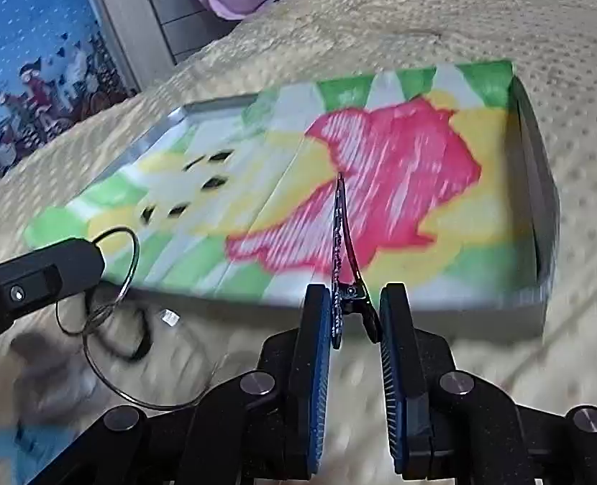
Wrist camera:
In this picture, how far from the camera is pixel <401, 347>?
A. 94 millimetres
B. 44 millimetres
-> A
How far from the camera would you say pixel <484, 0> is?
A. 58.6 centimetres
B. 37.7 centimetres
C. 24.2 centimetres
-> A
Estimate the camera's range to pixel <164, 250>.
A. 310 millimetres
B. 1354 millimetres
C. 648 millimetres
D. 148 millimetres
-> A
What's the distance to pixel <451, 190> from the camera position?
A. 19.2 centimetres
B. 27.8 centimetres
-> B
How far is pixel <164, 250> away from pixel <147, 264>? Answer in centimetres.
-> 1.7 centimetres
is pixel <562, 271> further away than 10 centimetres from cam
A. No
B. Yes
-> B
